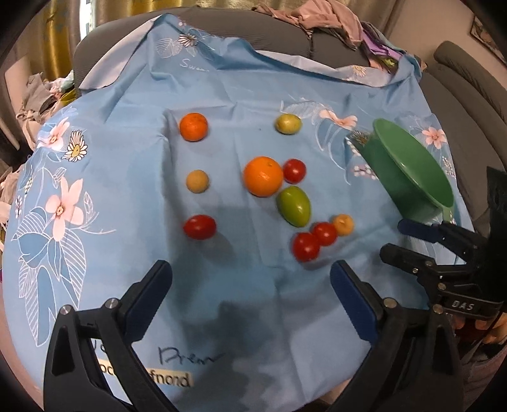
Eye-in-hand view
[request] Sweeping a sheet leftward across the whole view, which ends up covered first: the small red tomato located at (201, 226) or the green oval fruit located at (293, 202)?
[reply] the green oval fruit
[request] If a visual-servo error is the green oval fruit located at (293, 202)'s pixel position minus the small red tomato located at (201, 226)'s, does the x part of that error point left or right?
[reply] right
